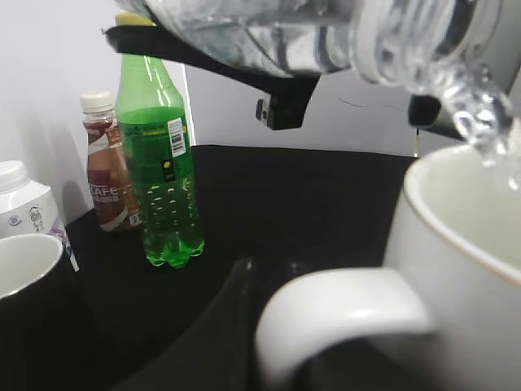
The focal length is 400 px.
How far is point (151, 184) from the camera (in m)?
0.370
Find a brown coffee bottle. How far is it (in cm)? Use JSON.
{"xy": [104, 163], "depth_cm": 44.6}
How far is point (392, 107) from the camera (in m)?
0.644
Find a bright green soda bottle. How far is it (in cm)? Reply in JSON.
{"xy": [159, 171], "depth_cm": 36.4}
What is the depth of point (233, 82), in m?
0.715
